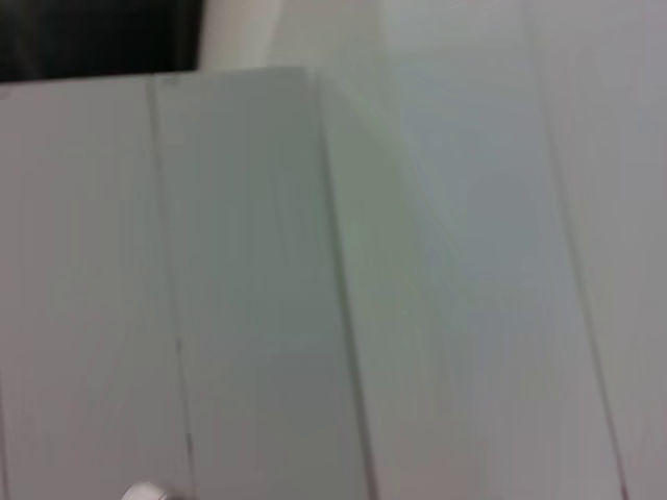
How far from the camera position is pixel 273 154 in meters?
1.455

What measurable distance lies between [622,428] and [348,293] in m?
0.744

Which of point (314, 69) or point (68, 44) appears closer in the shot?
point (314, 69)

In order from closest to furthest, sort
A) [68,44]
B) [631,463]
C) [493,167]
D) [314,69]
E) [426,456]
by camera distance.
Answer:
[631,463] → [493,167] → [426,456] → [314,69] → [68,44]

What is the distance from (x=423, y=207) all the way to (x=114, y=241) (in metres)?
0.798

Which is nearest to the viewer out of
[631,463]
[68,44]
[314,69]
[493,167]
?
[631,463]

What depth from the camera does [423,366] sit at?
971mm

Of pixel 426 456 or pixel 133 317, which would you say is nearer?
pixel 426 456

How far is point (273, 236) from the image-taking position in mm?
1423

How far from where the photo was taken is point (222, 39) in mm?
2159

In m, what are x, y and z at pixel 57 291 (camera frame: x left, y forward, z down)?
(0.612, 1.377, 0.085)

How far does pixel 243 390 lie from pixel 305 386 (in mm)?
135

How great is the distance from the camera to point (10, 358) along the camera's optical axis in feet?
4.417

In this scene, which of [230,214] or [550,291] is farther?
[230,214]

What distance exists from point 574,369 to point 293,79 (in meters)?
1.057

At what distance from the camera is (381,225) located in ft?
3.476

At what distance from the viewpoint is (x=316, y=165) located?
1454 mm

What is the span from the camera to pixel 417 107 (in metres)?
0.885

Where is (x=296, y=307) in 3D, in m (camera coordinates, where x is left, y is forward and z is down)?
(0.098, 1.400, 0.124)

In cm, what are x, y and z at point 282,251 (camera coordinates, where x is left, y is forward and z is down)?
(13.0, 141.9, -0.1)

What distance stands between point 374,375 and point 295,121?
63.1cm

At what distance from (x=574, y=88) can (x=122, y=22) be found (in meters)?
3.547

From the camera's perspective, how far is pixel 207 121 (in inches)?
57.54
